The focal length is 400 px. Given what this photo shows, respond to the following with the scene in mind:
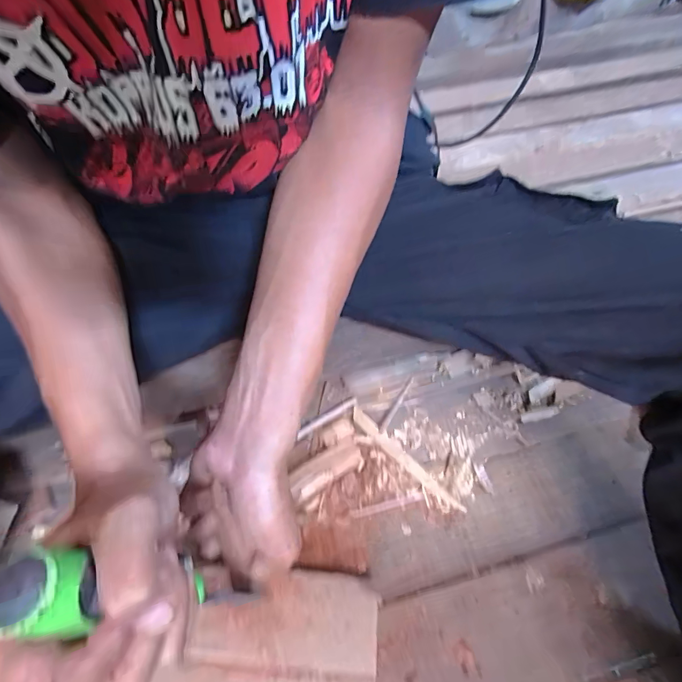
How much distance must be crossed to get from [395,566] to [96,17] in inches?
19.63

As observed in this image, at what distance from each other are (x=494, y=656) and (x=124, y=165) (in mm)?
534

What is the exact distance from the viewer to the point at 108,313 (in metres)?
0.29

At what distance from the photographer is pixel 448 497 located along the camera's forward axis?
45.6cm

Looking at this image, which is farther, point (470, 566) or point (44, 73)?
point (470, 566)

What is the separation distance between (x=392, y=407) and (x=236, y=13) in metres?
0.43

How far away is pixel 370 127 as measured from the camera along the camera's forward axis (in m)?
0.26

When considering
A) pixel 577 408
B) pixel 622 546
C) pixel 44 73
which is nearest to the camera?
pixel 44 73

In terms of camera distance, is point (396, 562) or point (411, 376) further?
point (411, 376)

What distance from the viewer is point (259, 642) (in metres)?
0.34

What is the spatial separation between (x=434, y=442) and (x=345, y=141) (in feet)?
1.21

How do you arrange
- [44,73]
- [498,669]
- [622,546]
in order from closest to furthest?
[44,73] < [498,669] < [622,546]

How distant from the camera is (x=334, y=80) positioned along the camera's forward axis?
9.86 inches

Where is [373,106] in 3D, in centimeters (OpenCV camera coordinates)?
(2.1, -15.0, 25.4)

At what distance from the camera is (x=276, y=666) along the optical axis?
0.33 metres

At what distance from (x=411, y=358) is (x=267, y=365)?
1.014 ft

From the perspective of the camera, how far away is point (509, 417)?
511mm

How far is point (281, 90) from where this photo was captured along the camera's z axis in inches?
8.84

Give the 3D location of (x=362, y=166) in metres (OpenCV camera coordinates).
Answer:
(0.015, -0.118, 0.267)

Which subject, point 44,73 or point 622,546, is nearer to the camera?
point 44,73

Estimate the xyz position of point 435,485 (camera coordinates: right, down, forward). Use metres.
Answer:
(0.110, 0.169, 0.464)

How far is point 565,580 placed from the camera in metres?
0.41

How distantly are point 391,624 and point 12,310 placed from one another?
42.3 centimetres
